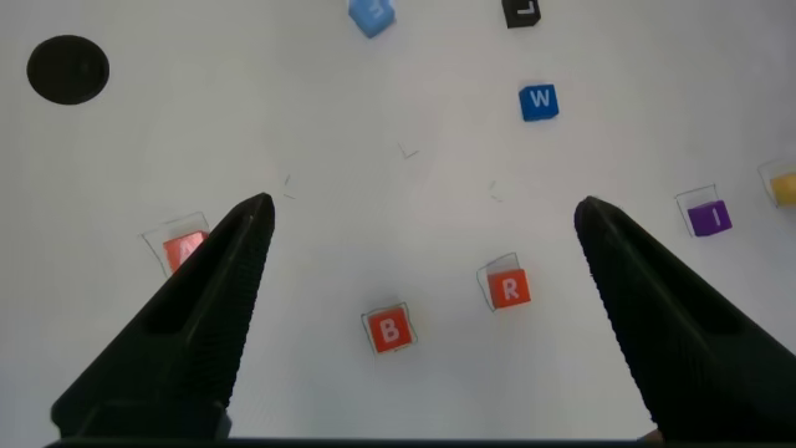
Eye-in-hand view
A curtain drawn sideways across the camera's view hides the orange tile seen at [388, 322] sooner than the square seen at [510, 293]. Was it drawn from the right or left? left
For a person standing opposite the camera and facing it, which side of the orange tile seen at [388, 322] is the square on from their point of view, right or left? left
Suppose you tipped the photo onto its side so its top edge faced right. Which of the orange tile seen at [388, 322] or the block seen at [379, 20] would sit nearer the left edge? the orange tile
